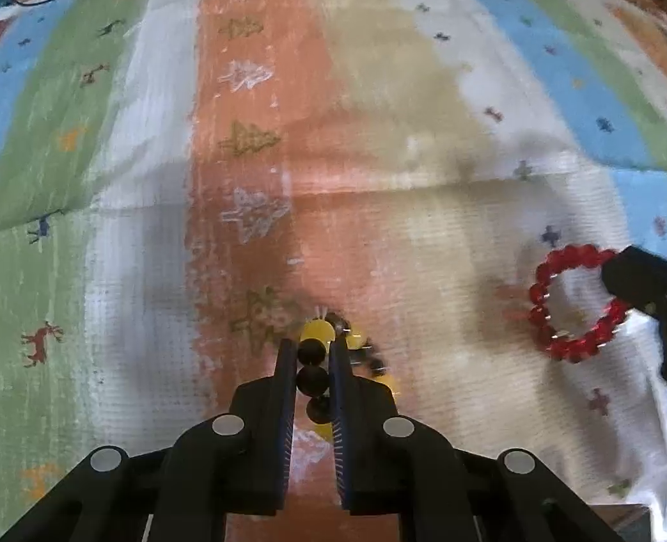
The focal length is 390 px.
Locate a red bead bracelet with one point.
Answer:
[561,340]

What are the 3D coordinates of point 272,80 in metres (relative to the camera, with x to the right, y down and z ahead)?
(-0.046, -0.148, 0.277)

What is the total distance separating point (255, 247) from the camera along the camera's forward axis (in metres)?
0.219

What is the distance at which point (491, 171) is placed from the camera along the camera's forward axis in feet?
0.836

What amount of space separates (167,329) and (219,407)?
50mm

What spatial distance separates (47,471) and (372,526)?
0.579 ft

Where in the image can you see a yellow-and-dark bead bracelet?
(314, 369)

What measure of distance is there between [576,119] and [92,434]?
43.7 centimetres

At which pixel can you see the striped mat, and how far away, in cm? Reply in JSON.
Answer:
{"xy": [49, 155], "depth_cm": 23.4}

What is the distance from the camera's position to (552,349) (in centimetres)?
20.3

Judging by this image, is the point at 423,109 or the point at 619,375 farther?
the point at 423,109

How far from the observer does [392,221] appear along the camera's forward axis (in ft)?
0.767

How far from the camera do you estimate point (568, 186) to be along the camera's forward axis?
25.5 cm

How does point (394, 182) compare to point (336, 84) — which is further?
point (336, 84)

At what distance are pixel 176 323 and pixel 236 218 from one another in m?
0.071

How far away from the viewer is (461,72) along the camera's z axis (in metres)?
0.299

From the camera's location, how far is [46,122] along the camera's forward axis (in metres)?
0.247

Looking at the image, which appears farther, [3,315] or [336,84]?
[336,84]

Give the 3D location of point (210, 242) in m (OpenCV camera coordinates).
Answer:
(-0.071, -0.016, 0.218)

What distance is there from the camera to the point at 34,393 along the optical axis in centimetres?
16.9
